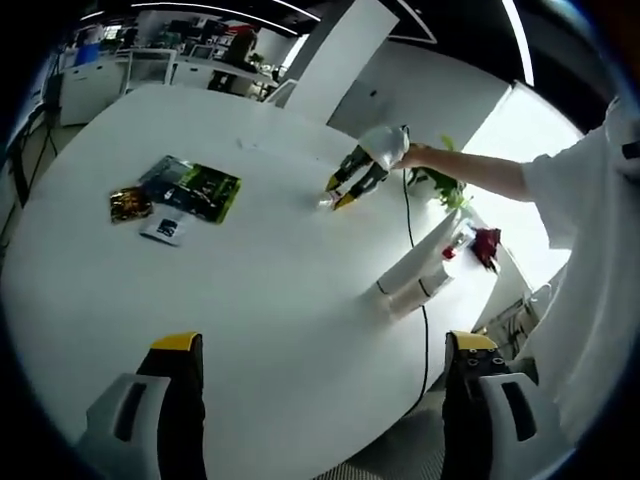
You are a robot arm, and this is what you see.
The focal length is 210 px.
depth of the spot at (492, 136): 168.4 centimeters
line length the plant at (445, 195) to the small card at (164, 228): 108.6 centimeters
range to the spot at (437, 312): 37.8 centimeters
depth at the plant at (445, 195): 91.3 centimeters
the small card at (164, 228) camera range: 20.4 centimeters
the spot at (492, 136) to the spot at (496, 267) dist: 167.3 centimeters
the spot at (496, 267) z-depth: 118.5 centimeters
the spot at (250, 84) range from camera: 319.5 centimeters
